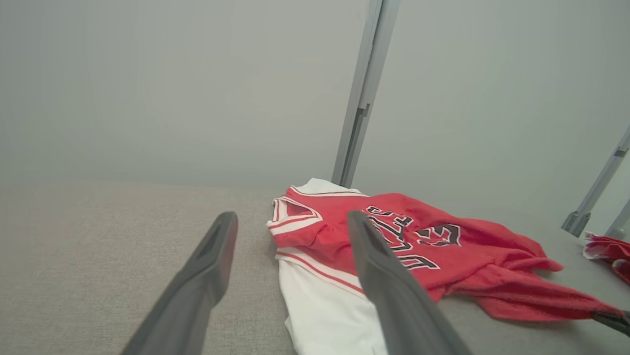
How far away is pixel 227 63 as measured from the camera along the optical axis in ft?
2.044

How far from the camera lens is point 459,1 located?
712 millimetres

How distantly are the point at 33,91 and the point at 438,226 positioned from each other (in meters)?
0.812

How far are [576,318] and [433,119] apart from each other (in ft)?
2.057

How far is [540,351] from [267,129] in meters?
0.626

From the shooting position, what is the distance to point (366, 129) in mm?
784

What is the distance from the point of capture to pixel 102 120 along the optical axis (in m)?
0.589

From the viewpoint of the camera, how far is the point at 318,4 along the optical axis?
2.085ft

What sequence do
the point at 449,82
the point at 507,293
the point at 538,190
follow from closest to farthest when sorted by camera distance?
1. the point at 507,293
2. the point at 449,82
3. the point at 538,190

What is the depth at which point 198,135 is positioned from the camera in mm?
659

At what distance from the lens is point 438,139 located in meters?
0.840

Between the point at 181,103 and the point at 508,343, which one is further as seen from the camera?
the point at 181,103

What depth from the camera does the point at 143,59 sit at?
1.880ft

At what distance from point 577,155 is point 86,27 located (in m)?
1.427

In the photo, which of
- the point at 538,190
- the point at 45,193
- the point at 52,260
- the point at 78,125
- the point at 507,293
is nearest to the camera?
the point at 52,260

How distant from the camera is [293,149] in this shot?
73.7 centimetres

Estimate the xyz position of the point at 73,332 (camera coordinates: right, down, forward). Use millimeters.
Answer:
(-181, 116, 181)

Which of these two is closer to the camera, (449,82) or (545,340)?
(545,340)

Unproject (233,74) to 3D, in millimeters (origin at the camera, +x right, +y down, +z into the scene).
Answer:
(-185, -231, 634)

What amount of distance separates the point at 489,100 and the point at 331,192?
636 mm

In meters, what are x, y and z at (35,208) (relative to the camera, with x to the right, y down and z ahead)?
(-0.351, 0.038, 0.312)

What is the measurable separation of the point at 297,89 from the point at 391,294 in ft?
2.181

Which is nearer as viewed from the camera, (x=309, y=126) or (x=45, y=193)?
(x=45, y=193)
